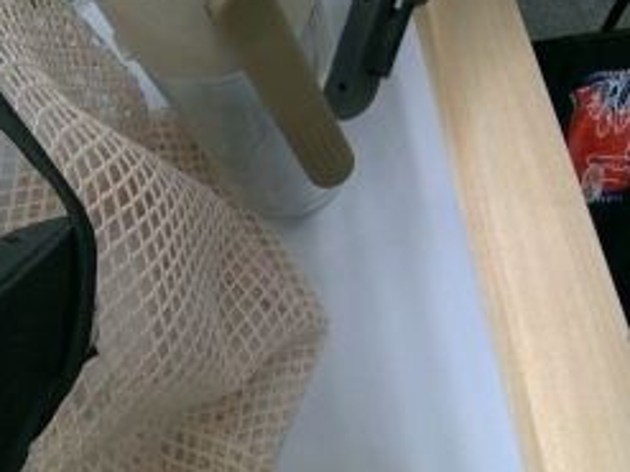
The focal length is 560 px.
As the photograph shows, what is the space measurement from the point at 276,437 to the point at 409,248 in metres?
0.095

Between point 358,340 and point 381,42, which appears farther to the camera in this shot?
point 358,340

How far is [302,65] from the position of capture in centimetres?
13.4

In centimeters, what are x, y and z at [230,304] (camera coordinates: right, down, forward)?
(-3.2, 2.6, 21.3)

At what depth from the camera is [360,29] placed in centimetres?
16.5

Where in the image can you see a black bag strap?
(3,121)

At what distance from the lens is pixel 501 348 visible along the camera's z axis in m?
0.233

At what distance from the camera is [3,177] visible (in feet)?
0.992

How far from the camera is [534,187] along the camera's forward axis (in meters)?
0.256

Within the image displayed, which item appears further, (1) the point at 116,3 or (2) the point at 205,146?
(2) the point at 205,146

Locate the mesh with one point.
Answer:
[195, 325]

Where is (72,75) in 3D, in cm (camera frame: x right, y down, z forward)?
(-8.7, -5.8, 19.5)

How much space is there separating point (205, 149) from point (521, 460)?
6.51 inches

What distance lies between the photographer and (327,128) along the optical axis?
0.148 meters

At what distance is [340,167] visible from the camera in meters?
0.158

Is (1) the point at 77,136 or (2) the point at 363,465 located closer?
(1) the point at 77,136

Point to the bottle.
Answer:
(207,29)

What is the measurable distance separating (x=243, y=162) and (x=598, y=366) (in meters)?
0.164

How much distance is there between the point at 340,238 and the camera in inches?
9.91

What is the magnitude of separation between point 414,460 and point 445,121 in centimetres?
15.8
